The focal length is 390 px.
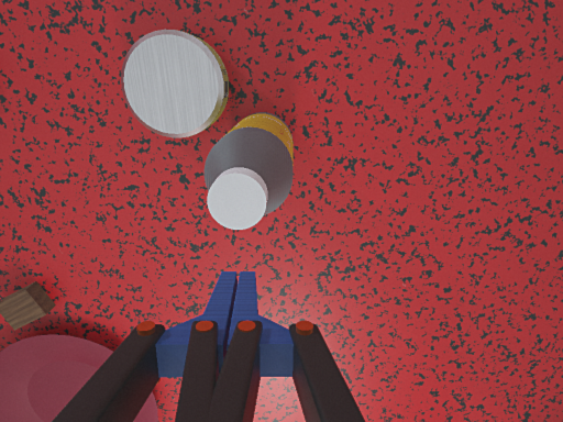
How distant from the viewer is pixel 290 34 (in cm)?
33.6

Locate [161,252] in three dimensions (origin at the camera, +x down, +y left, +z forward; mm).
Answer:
(43, 125, 407)

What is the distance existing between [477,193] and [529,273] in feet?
0.351

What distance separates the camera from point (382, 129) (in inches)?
14.15

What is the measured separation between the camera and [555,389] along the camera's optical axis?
45.1 centimetres

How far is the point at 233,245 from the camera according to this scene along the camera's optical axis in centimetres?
40.2

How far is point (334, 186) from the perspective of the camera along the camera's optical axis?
0.379 m

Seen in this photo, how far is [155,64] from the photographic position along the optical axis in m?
0.313

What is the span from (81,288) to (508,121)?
45.7 cm

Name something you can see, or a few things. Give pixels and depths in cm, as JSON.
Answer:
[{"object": "block", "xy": [25, 306], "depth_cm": 41.0}, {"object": "plate", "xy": [51, 377], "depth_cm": 46.1}, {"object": "bottle", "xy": [243, 186], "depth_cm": 19.5}, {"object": "can", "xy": [174, 82], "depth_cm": 31.8}]

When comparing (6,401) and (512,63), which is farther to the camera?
(6,401)

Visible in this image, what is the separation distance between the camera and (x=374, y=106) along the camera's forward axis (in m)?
0.353

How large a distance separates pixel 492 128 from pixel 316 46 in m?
0.175

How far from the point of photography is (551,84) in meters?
0.343

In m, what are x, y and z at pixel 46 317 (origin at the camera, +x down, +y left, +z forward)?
(0.118, 0.262, 0.438)

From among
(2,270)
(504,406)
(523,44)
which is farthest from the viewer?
(504,406)

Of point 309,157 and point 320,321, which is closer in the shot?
point 309,157

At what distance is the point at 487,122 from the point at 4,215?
0.477 metres
